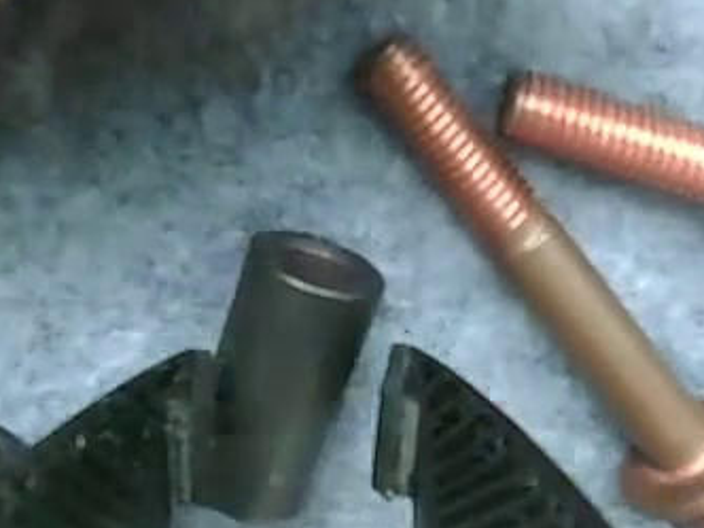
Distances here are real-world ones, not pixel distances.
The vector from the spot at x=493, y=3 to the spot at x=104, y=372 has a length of 7.3 centimeters.
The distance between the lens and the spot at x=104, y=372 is 13.5 centimeters.
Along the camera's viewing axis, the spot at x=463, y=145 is 11.7 centimeters out.
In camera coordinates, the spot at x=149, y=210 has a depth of 12.7 centimeters.
